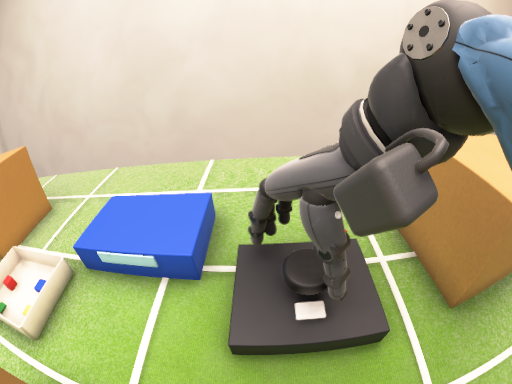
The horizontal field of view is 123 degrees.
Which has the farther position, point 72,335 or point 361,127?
point 72,335

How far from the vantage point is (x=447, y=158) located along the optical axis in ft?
0.339

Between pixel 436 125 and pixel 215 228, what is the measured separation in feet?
1.113

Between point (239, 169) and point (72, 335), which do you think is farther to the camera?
point (239, 169)

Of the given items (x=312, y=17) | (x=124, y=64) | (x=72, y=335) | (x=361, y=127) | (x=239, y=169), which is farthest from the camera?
(x=124, y=64)

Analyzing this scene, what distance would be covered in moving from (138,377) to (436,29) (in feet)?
1.127

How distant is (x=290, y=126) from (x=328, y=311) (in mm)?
1025

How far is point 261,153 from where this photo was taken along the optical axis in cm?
121.4

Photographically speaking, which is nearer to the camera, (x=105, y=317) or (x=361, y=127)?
(x=361, y=127)

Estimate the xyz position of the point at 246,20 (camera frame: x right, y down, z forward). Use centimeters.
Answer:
(-4.2, -75.8, 86.3)

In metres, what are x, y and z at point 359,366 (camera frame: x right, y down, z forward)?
(0.104, 0.175, 0.178)

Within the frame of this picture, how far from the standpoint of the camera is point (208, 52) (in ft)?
3.096

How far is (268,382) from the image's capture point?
0.177m

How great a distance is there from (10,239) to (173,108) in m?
0.943

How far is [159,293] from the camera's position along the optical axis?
0.886 ft

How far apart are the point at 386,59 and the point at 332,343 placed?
1.214 meters

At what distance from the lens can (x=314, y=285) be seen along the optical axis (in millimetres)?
205

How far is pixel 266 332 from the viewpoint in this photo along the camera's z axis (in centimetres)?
19.9

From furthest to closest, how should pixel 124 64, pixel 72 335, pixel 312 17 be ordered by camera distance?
pixel 124 64, pixel 312 17, pixel 72 335

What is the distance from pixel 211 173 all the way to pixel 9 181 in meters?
0.491

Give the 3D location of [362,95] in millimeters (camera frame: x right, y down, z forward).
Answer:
(524, -475, 1026)

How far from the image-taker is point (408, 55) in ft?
0.262

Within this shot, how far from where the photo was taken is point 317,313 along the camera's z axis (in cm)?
20.6
